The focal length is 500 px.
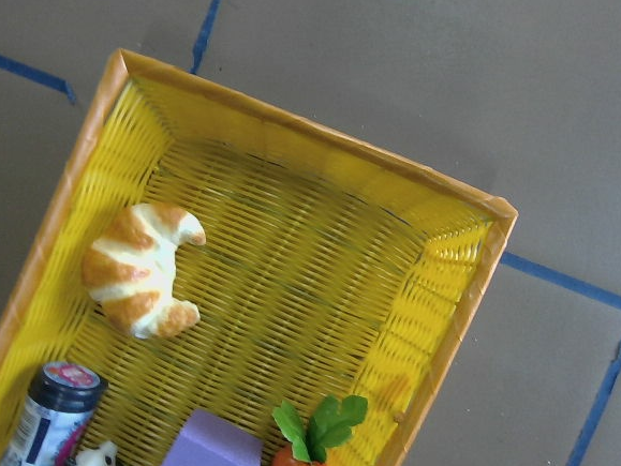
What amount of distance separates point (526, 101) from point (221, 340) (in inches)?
11.91

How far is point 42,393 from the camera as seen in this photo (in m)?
0.34

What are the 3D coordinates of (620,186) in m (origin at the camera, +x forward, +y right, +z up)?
(0.385, 0.243, 0.036)

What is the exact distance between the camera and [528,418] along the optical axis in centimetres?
39.2

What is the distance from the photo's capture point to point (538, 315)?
0.39 metres

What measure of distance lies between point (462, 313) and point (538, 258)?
0.10 meters

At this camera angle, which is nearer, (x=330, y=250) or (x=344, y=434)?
(x=344, y=434)

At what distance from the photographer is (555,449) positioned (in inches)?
15.44

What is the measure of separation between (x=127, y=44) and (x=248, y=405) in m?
0.30

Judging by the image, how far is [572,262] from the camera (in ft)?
1.27

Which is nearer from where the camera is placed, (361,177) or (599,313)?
(361,177)

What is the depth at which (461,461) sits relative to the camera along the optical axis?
15.49 inches

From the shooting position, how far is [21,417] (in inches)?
13.64

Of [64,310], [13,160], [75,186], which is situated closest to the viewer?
[75,186]

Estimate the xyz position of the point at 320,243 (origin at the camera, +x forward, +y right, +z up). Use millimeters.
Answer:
(385, 8, -8)

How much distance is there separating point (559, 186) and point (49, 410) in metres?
0.41

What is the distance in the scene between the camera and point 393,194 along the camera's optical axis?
0.36 metres

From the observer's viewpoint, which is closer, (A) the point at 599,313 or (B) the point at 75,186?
(B) the point at 75,186

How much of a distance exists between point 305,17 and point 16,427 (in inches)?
14.53

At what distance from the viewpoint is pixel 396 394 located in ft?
1.14

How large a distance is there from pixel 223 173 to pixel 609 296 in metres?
0.32

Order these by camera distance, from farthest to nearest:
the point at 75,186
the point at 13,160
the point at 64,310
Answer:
the point at 13,160, the point at 64,310, the point at 75,186

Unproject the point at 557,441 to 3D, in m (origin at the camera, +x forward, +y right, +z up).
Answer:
(0.392, 0.197, -0.167)
